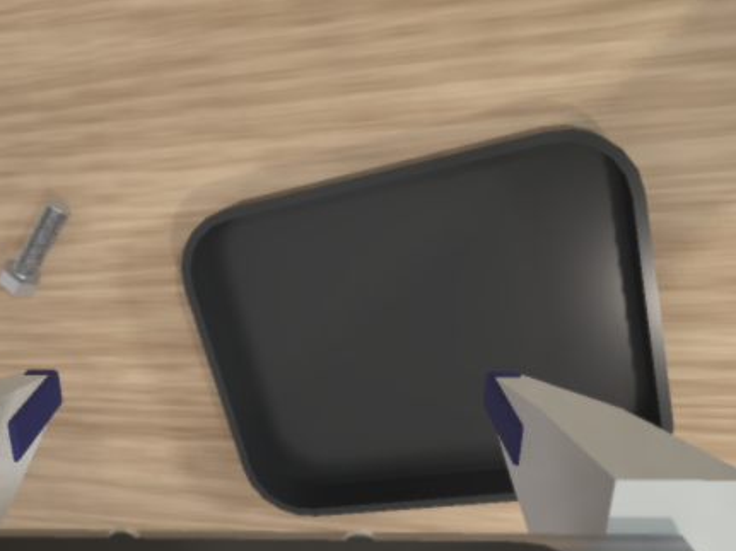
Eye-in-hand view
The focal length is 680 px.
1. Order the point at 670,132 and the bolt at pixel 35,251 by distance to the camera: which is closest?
The point at 670,132.
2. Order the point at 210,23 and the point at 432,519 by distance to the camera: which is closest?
The point at 210,23.
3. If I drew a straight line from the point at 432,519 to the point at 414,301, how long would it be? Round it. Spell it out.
Six inches.
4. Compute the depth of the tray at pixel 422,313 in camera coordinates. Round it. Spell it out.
Seventeen inches.
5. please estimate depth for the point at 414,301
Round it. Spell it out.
Seventeen inches.
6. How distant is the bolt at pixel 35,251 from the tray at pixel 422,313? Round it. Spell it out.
Ten inches.
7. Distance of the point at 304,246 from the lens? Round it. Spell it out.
Seventeen inches.
